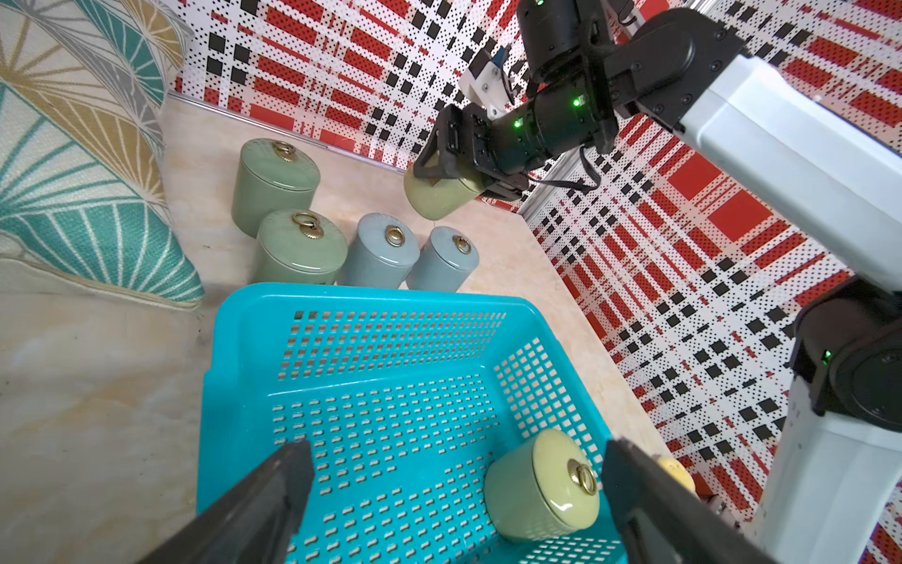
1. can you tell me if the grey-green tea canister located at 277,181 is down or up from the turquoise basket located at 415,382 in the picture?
Up
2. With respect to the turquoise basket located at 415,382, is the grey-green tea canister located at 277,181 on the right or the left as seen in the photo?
Left
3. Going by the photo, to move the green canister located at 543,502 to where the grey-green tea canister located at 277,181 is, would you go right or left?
Left
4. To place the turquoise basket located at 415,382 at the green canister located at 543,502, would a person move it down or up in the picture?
Down
